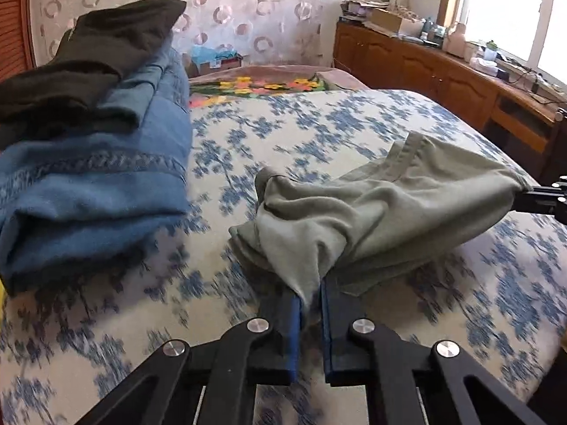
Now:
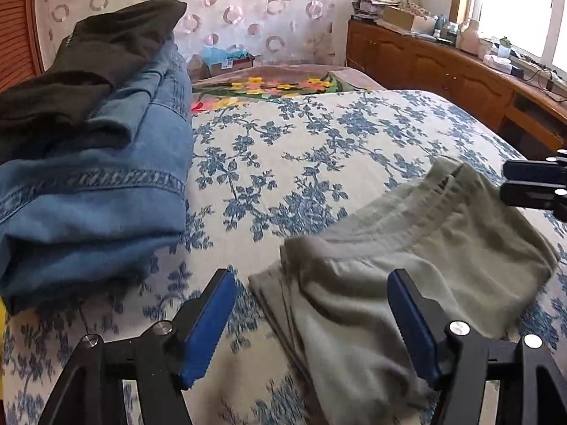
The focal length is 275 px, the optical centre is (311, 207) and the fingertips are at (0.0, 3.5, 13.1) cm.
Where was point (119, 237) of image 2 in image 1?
[126, 215]
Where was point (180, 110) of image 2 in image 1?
[180, 102]
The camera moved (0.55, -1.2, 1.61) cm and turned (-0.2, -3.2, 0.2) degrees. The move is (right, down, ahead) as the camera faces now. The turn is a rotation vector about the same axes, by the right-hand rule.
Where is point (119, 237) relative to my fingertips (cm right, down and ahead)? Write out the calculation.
Same point in image 1: (126, 215)
Lens distortion: too large to triangulate
Depth ≈ 12.6 cm
Right of the camera ≈ -10.7 cm
Down from the camera ≈ 1.7 cm
Offset = (right, down, depth) - fingertips = (-10.7, 1.7, 12.6) - (0.0, 3.5, 13.1) = (-10.7, -1.8, -0.5) cm
Between the fingers? no
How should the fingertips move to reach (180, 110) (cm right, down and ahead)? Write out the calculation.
Same point in image 1: (180, 102)
Lens distortion: too large to triangulate
Depth ≈ 20.2 cm
Right of the camera ≈ -11.0 cm
Down from the camera ≈ -8.2 cm
Offset = (right, down, depth) - fingertips = (-11.0, -8.2, 20.2) - (0.0, 3.5, 13.1) = (-11.0, -11.7, 7.1) cm
Between the fingers? no
